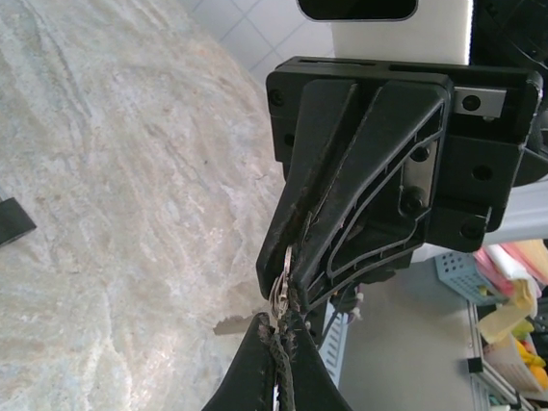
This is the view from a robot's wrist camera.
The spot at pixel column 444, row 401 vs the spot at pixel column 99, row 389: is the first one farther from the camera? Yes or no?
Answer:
yes
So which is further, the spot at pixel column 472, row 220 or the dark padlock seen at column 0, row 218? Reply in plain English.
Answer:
The dark padlock seen at column 0, row 218, I'd say.
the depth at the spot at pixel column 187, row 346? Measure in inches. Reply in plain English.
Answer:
Roughly 13.4 in from the viewpoint.
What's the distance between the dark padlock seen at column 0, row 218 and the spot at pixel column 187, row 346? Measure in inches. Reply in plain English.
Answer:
They're about 7.2 in apart.
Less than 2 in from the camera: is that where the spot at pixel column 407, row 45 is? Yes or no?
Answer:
no
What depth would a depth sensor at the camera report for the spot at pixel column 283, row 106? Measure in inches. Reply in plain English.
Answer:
Looks like 6.2 in.
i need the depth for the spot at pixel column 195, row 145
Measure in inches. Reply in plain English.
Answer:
Around 17.6 in.
